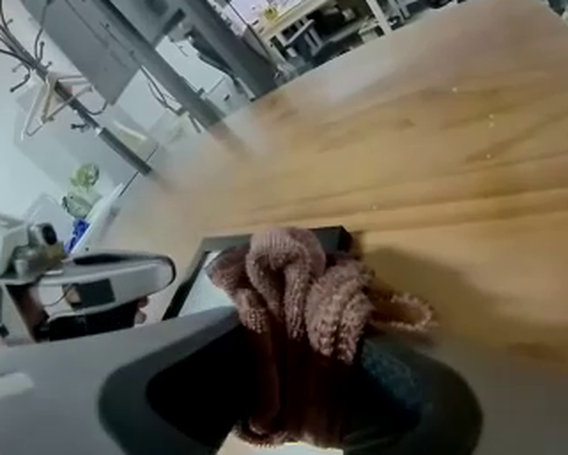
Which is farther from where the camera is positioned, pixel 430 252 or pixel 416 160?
pixel 416 160

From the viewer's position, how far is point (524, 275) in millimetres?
91

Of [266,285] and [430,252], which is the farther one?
[430,252]

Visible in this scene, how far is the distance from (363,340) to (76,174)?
1.37 meters

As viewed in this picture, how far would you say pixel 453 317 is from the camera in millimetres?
104

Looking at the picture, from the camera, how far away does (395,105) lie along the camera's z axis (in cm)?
21.0

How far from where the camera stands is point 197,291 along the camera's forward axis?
222 millimetres

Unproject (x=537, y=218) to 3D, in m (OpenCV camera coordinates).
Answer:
(0.117, 0.001, 0.096)

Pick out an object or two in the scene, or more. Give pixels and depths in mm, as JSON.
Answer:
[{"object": "cloth", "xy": [299, 287], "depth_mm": 102}]

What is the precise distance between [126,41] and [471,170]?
2.348 feet

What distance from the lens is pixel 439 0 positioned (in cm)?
110.4

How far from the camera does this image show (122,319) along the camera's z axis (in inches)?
8.41

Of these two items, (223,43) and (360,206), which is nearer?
(360,206)

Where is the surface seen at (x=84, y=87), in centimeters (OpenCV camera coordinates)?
(-88.5, -57.4, 90.7)

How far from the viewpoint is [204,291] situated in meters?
0.22

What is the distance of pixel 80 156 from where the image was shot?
1.31m

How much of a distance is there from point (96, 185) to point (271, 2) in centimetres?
231.3

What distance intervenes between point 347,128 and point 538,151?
0.537ft
